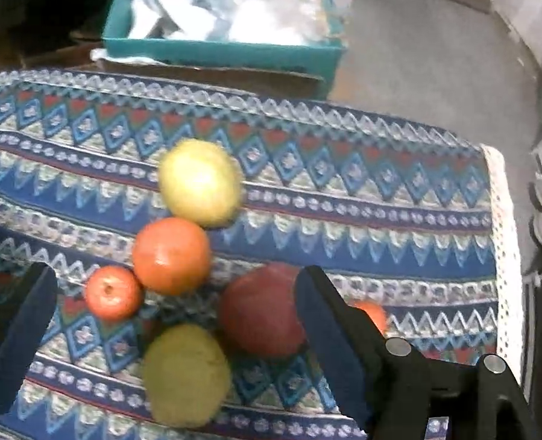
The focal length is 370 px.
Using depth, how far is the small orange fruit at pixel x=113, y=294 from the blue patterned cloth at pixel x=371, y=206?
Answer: 25.5 cm.
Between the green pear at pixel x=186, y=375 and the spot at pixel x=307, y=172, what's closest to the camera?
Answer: The green pear at pixel x=186, y=375.
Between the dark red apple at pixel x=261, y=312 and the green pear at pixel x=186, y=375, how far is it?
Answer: 6.6 cm.
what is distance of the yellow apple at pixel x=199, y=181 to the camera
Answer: 29.3 cm.
